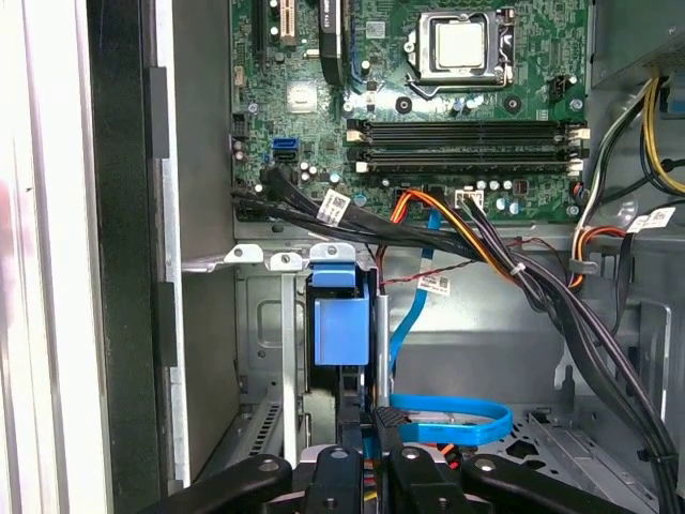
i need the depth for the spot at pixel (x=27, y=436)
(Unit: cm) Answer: 34.4 centimetres
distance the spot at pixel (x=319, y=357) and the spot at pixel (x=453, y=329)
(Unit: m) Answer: 0.185 metres
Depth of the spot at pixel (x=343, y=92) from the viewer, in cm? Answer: 29.6 centimetres
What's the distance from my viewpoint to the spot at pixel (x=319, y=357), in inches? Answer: 6.6 inches
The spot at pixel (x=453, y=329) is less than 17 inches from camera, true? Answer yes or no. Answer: yes
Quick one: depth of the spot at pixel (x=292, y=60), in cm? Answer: 29.6 centimetres
